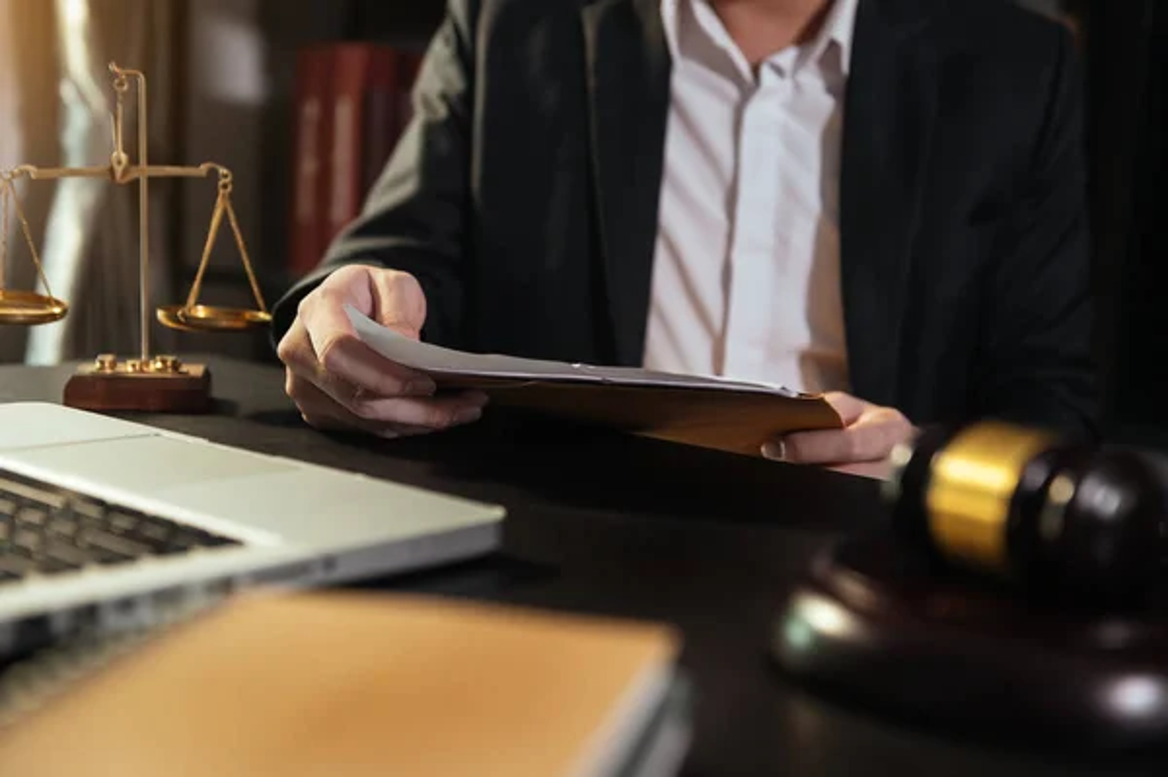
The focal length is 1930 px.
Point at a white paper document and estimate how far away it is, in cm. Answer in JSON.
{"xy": [528, 369], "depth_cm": 108.8}
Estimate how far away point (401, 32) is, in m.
2.296
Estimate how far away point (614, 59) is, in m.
1.667
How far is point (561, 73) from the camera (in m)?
1.688
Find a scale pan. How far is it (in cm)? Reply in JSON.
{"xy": [213, 318], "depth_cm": 138.2}
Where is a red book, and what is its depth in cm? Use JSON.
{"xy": [308, 160], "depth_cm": 213.2}
